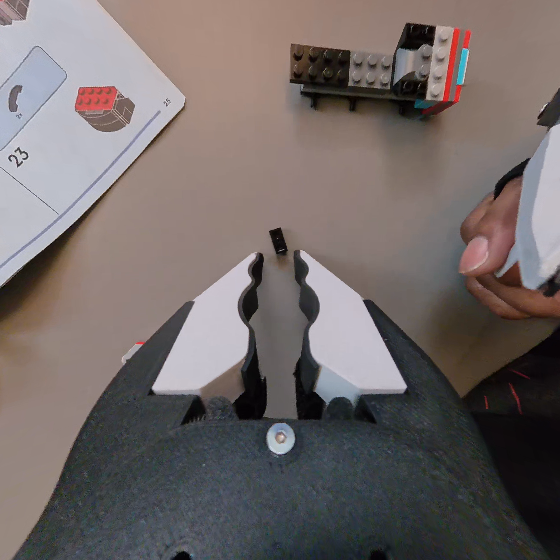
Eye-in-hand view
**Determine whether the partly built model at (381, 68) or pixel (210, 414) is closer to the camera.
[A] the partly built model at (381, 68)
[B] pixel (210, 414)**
[B] pixel (210, 414)

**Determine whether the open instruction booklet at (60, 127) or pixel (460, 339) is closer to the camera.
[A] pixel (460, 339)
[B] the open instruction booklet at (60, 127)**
[B] the open instruction booklet at (60, 127)

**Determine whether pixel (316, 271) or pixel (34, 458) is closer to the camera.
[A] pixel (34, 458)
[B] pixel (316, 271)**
[B] pixel (316, 271)

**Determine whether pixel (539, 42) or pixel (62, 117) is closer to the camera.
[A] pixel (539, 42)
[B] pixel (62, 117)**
[B] pixel (62, 117)

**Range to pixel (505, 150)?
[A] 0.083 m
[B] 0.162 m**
[B] 0.162 m

